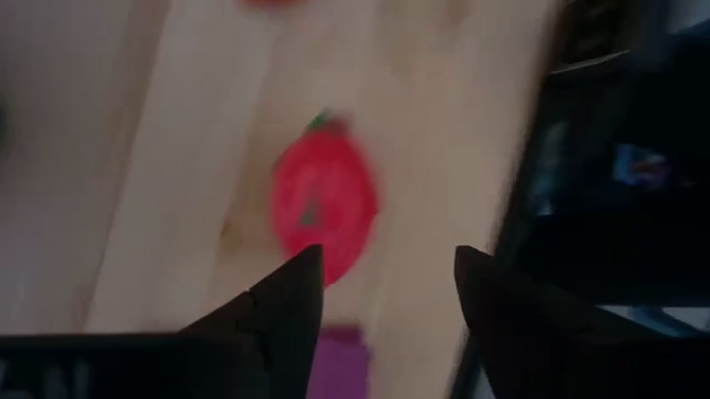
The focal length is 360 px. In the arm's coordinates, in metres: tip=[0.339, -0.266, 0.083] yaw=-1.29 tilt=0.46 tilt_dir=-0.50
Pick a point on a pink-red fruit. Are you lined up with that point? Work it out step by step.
Pink-red fruit: at (323, 208)
Going straight down, the gripper lands at: (346, 245)
Offset right in the image ≈ -0.010 m
Offset up in the image ≈ 0.016 m
Image right, in the arm's axes = (cos(yaw), sin(yaw)) = (cos(-1.29), sin(-1.29)) = (0.277, -0.961)
Image up, in the arm's axes = (-sin(yaw), cos(yaw)) = (0.961, 0.277)
Move = offset right × image right + offset up × image up = -0.010 × (0.277, -0.961) + 0.016 × (0.961, 0.277) = (0.013, 0.014) m
New position = tip + move = (0.339, -0.266) + (0.013, 0.014) = (0.352, -0.252) m
Length of the move = √(0.013² + 0.014²) = 0.019 m
Lined up (within 0.02 m)? 0.019 < 0.02, so yes
